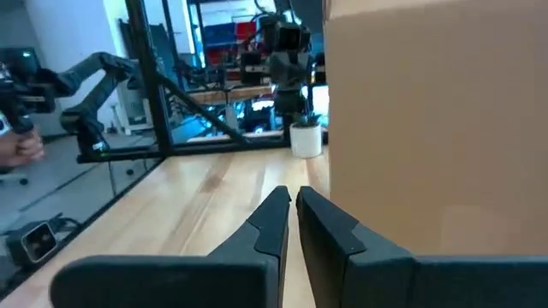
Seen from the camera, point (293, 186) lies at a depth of 52.8 centimetres.
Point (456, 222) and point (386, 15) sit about 16.8 centimetres from each other.
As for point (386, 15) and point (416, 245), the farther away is point (416, 245).
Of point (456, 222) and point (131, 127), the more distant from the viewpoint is point (131, 127).
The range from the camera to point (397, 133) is 21.5 centimetres.
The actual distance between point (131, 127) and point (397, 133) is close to 264.3 centimetres.
